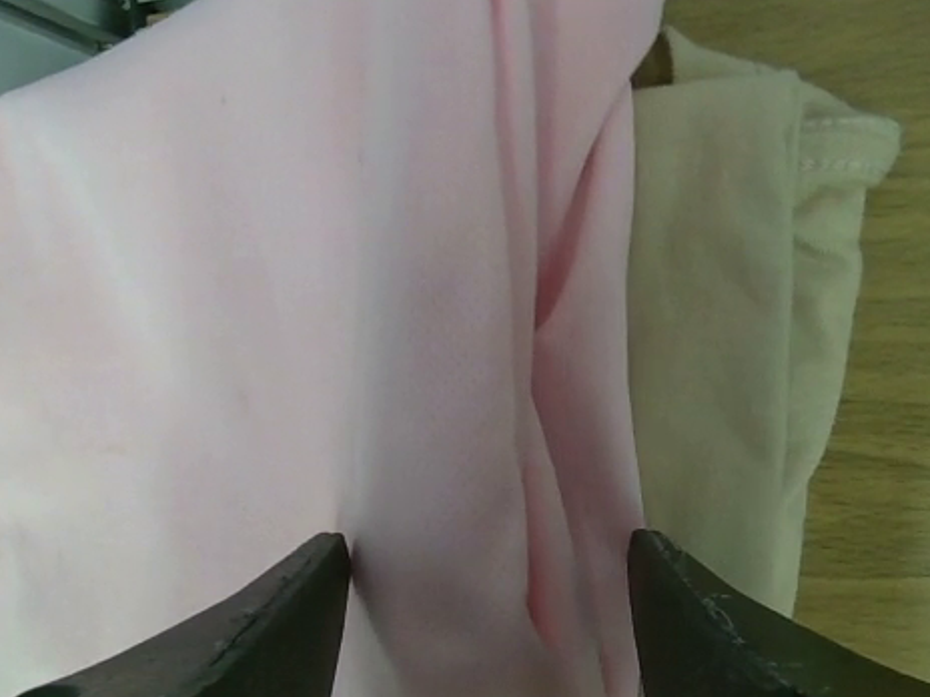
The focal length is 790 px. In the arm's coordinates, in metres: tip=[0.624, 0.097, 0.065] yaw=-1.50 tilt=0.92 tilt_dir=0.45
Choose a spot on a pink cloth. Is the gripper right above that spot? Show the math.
Pink cloth: at (269, 279)
Spot straight below the gripper: (486, 549)
Error right in the picture ~ -0.049 m
Error up in the picture ~ 0.056 m
Picture right, in the arm's axes = (cos(yaw), sin(yaw)) = (cos(-1.50), sin(-1.50)) = (0.071, -0.997)
Picture up, in the arm's axes = (-sin(yaw), cos(yaw)) = (0.997, 0.071)
Move = error right * picture right + error up * picture up = -0.049 * (0.071, -0.997) + 0.056 * (0.997, 0.071) = (0.052, 0.053) m
New position = tip + move = (0.624, 0.097) + (0.052, 0.053) = (0.676, 0.150) m
Distance to move = sqrt(0.052**2 + 0.053**2) = 0.074 m
Lined up (within 0.02 m)? 0.074 >= 0.02, so no
